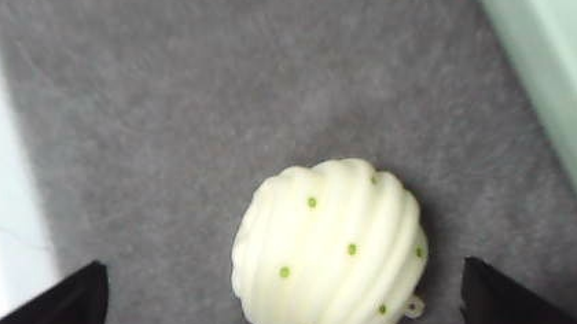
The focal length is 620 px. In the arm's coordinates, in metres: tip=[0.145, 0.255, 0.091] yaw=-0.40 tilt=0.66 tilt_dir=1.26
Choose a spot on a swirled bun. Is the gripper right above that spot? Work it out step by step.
Swirled bun: pixel (331, 260)
Spot straight below the gripper: (296, 288)
Error right in the image ≈ 0.009 m
Error up in the image ≈ 0.007 m
Image right, in the arm's axes = (cos(yaw), sin(yaw)) = (cos(-0.40), sin(-0.40)) = (0.921, -0.389)
Image up, in the arm's axes = (-sin(yaw), cos(yaw)) = (0.389, 0.921)
Move = error right × image right + error up × image up = 0.009 × (0.921, -0.389) + 0.007 × (0.389, 0.921) = (0.011, 0.003) m
Goal = tip + move = (0.145, 0.255) + (0.011, 0.003) = (0.156, 0.258) m
Length of the move = √(0.011² + 0.003²) = 0.011 m
Lined up (within 0.02 m)? 0.011 < 0.02, so yes
